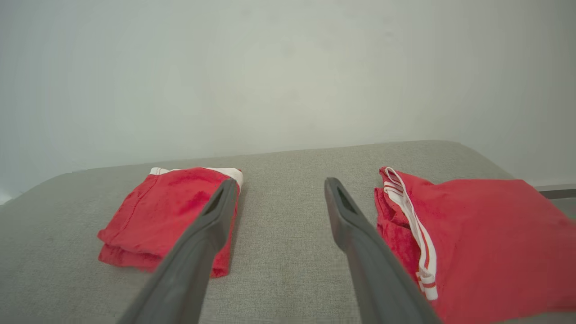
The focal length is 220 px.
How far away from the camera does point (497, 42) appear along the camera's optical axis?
1.613ft

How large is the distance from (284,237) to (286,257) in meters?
0.026

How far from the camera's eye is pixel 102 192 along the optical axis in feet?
1.353

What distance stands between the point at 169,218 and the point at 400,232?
0.262 m

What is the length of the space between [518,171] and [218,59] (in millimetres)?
931

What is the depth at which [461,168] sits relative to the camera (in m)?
0.365

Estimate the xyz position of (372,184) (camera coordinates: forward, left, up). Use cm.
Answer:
(33.5, -13.0, -3.6)

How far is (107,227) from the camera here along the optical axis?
25.8 cm

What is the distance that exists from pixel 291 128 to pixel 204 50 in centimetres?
29.9

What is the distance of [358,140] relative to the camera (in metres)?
0.636

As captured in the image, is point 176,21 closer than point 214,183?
No

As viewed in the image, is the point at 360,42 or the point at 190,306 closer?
the point at 190,306

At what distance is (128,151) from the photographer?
70.6cm

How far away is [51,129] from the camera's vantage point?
686mm

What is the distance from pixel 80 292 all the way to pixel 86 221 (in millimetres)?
140

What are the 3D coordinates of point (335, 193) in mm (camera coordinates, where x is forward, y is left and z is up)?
(96, -21, -14)

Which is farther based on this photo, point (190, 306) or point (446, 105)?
point (446, 105)

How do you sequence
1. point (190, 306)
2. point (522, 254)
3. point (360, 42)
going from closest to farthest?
point (190, 306) < point (522, 254) < point (360, 42)

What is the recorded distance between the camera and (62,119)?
0.664 metres

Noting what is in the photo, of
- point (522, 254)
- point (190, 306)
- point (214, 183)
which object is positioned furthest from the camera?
point (214, 183)

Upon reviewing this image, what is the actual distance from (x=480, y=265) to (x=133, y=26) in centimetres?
77.0

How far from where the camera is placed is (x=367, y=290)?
0.062 meters

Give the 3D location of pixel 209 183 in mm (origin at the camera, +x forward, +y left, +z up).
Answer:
(301, 106, -31)
